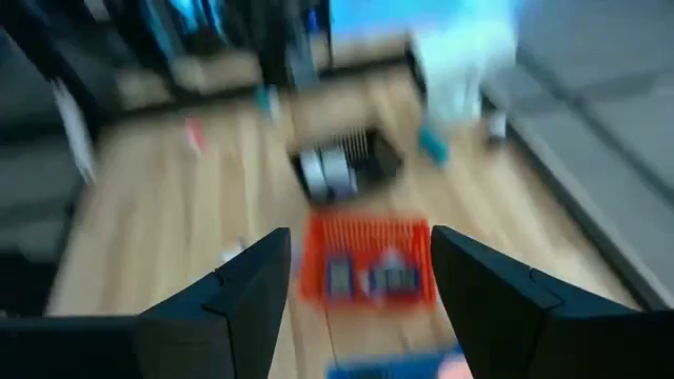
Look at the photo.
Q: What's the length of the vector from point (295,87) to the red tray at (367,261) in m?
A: 0.418 m
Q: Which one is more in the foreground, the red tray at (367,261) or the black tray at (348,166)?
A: The red tray
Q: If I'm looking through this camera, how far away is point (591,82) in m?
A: 1.877 m
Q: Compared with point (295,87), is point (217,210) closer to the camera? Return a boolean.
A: True
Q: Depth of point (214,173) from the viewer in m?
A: 0.589 m
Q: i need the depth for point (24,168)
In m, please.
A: 0.633 m
